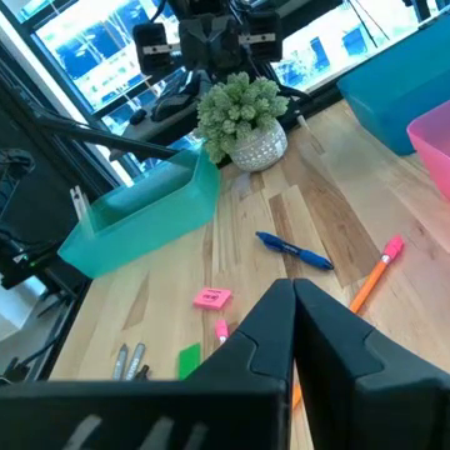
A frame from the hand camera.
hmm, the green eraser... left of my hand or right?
left
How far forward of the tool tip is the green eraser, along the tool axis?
around 21.6 centimetres
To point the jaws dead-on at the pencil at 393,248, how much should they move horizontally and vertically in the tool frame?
right: 10.2 centimetres, down: 8.2 centimetres
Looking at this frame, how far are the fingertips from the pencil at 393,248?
around 25.6 centimetres
